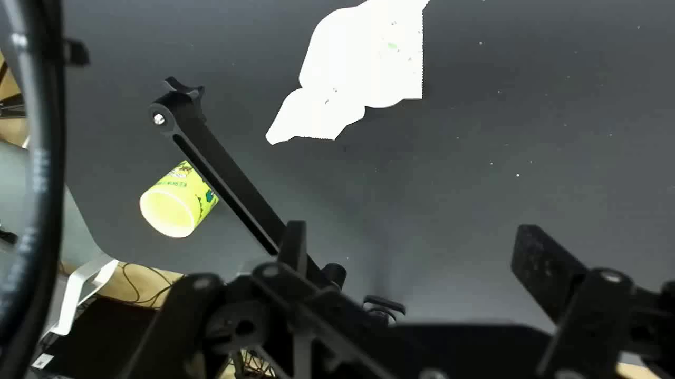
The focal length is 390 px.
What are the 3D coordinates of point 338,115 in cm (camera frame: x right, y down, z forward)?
(-0.1, -10.2, 51.6)

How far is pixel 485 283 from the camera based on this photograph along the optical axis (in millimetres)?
615

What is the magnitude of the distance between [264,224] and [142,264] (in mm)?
611

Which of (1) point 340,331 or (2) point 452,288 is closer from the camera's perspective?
(1) point 340,331

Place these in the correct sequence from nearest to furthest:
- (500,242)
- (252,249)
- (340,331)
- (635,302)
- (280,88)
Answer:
(340,331) < (635,302) < (280,88) < (500,242) < (252,249)

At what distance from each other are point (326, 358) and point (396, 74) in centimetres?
41.8

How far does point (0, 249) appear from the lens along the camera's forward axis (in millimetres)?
1363

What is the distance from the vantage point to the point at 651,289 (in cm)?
54.4

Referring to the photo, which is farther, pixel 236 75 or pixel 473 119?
pixel 236 75

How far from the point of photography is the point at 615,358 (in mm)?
76

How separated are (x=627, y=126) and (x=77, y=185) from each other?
87.7 centimetres

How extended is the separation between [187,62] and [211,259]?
0.387 metres

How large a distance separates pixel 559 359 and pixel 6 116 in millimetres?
1668

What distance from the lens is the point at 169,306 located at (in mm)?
98

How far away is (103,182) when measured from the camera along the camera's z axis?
2.330 ft

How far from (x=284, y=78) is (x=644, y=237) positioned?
0.513 meters

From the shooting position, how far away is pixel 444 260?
2.001 feet

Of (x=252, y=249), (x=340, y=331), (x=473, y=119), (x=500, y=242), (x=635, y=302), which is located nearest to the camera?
(x=340, y=331)

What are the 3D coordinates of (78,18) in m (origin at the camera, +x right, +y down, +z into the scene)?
(-0.362, -0.239, 0.537)

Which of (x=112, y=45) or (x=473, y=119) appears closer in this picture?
(x=473, y=119)

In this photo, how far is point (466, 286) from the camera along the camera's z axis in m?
0.627

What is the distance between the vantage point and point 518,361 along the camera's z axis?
0.084 m

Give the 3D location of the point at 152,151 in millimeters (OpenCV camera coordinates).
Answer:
(-308, -64, 638)
